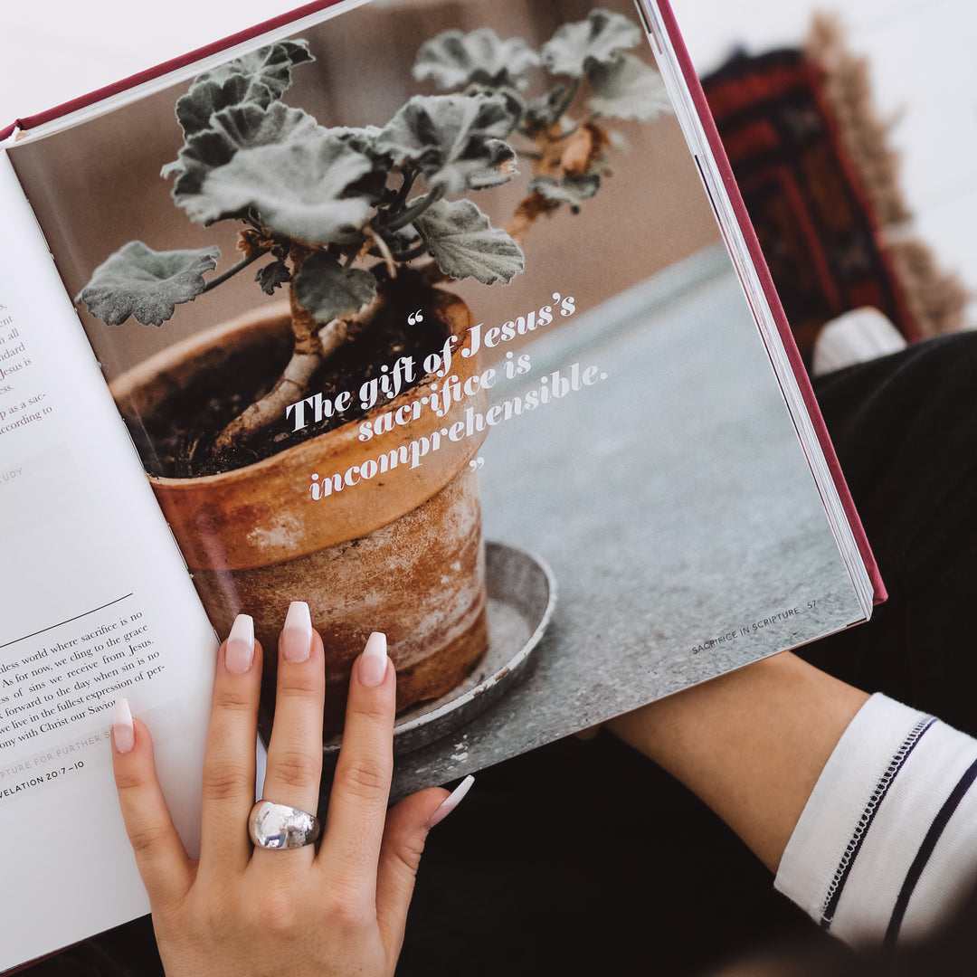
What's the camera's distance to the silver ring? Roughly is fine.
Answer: 12 inches.
